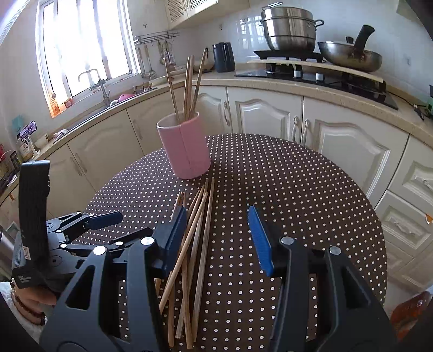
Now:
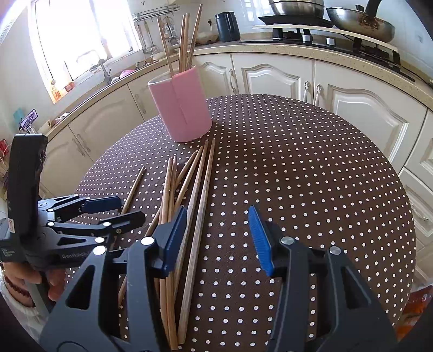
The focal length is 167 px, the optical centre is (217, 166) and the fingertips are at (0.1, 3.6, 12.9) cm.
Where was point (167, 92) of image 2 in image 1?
[175, 137]
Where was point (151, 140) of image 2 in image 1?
[156, 174]
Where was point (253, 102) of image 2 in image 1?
[246, 143]
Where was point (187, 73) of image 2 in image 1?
[193, 121]
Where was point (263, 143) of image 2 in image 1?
[255, 182]
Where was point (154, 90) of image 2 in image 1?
[163, 134]
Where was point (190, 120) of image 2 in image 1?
[193, 161]
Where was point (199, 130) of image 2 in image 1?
[200, 169]
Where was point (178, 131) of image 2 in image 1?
[181, 170]
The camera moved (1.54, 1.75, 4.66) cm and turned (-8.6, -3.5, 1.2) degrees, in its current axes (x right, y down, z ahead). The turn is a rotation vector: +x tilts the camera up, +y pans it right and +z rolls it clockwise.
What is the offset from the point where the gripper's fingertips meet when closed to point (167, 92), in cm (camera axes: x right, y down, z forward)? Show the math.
Same point in image 1: (175, 137)
Lens distortion: too large to triangulate
Depth by eye ~ 20.4 cm
Right of the camera ~ -6.7 cm
Down from the camera ~ -10.1 cm
From the fingertips = (right, down, depth) - fingertips = (-6.7, -10.1, 20.4) - (0.1, 3.6, 12.9) = (-6.8, -13.7, 7.5) cm
Would the fingertips close on that exact spot? no
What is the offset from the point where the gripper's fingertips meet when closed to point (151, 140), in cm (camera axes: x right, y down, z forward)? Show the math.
Same point in image 1: (156, 174)
Lens distortion: small
Without the rotation = (156, 174) rotated by (8.6, 3.5, -1.2) degrees = (167, 150)
Parallax in x = 167 - 151 = 16 px
Pixels from centre = 167 - 217 = -50 px
Depth = (focal length * move right - pixels from centre * move ahead) / parallax = (167 * 1.54 - (-50) * 4.66) / 16 = (257.18 - (-233)) / 16 = 490.18 / 16 = 30.6 cm
Right of the camera ~ -12.8 cm
Down from the camera ~ -5.2 cm
From the fingertips = (right, down, depth) - fingertips = (-12.8, -5.2, 30.6) - (0.1, 3.6, 12.9) = (-12.9, -8.8, 17.7) cm
Would the fingertips close on that exact spot? no
